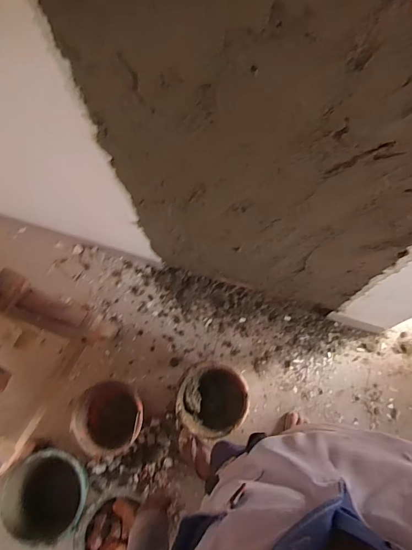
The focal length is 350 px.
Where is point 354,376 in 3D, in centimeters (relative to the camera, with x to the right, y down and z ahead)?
(57.3, 39.0, 136.0)

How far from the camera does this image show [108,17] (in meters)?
0.530

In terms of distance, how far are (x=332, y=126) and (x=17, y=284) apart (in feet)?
2.266

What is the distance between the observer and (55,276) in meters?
1.583

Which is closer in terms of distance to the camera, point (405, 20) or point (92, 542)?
point (405, 20)

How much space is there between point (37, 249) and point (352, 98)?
1.490 metres

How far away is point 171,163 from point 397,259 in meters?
0.589

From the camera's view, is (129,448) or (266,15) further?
(129,448)

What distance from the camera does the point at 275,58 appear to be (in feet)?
1.638

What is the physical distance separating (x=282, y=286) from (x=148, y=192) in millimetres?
585

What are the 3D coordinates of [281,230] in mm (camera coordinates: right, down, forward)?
(199, -118, 927)

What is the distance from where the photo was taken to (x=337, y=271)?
3.382 feet

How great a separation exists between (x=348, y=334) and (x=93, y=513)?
42.98 inches

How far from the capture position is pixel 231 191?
839mm

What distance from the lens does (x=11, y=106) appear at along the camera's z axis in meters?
1.536

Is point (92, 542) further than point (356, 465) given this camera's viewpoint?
Yes

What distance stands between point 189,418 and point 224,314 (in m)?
0.437

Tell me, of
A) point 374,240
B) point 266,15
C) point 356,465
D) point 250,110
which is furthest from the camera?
point 374,240

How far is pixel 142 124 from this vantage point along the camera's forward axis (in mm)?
703

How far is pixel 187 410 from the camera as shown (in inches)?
48.06

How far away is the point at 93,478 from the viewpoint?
1245mm

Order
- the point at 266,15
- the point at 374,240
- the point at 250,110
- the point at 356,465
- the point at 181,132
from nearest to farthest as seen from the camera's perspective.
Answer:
the point at 356,465 < the point at 266,15 < the point at 250,110 < the point at 181,132 < the point at 374,240

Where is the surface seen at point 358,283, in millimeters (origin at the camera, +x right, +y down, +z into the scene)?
(449, 25, 1036)
